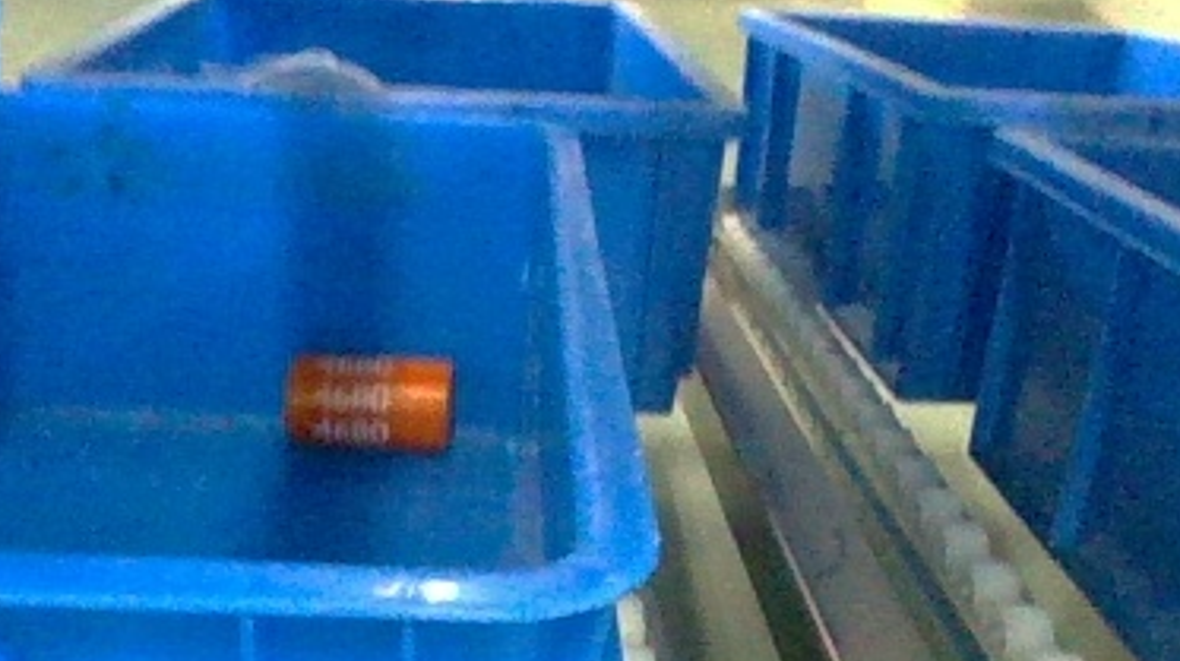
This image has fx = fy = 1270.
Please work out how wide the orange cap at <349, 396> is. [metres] 0.044 m
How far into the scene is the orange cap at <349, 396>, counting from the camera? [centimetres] 59.5 cm
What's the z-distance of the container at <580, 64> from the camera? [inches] 38.9 in
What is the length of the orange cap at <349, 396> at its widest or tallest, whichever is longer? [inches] 3.1 in
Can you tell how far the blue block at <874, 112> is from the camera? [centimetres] 73.0 cm
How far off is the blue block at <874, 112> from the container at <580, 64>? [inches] 12.7 in
